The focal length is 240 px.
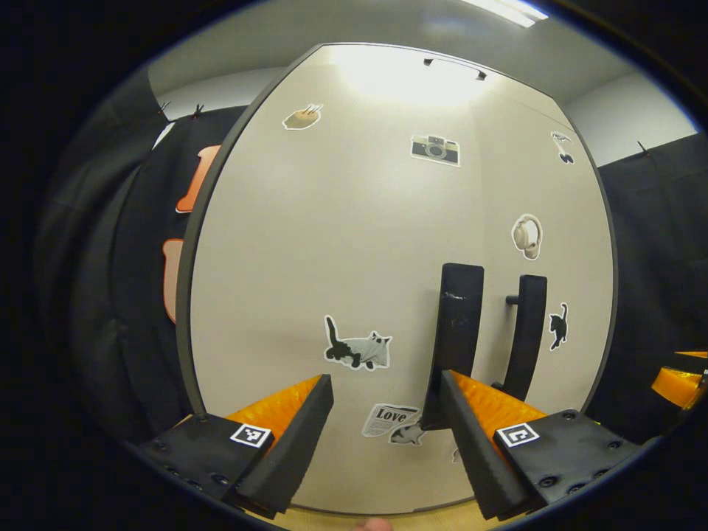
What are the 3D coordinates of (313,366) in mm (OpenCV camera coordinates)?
(-36, 95, 178)

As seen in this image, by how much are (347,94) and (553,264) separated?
0.324m

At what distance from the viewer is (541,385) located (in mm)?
173

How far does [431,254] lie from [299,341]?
137mm

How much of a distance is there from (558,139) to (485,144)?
0.193m

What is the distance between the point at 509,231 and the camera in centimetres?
19.6

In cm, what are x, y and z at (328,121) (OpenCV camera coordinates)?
(-3.2, -16.8, 20.1)

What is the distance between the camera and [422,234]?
19.3cm

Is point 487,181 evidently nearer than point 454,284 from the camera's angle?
No

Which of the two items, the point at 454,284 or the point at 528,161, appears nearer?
the point at 454,284

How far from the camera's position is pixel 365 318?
185mm

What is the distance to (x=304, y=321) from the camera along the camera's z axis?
0.183m

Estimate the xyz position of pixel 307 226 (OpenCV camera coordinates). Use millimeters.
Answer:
(-39, -37, 190)

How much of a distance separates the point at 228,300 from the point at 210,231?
0.072 metres

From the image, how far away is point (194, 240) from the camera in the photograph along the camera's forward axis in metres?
0.184

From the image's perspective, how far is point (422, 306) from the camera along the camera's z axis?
0.186 meters

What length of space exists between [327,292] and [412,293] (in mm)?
70

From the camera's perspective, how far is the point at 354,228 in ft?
0.628

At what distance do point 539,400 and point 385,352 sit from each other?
0.712 ft

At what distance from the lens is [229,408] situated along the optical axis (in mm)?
168
